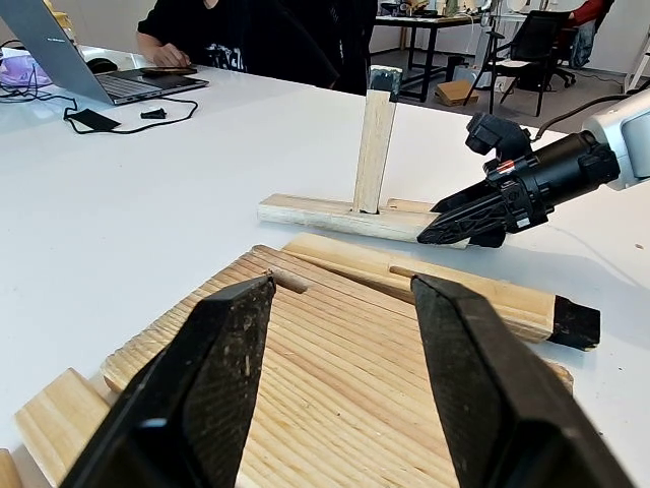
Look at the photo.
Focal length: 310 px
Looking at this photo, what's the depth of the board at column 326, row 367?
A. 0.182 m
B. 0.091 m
A
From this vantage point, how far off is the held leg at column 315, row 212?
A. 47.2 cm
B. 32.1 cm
B
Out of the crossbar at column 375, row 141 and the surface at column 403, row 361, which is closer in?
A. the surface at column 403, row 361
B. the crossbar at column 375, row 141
A
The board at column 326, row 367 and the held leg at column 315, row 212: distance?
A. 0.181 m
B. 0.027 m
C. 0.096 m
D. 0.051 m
A
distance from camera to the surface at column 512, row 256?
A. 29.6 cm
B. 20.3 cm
A
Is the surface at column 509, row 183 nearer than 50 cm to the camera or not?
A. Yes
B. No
A
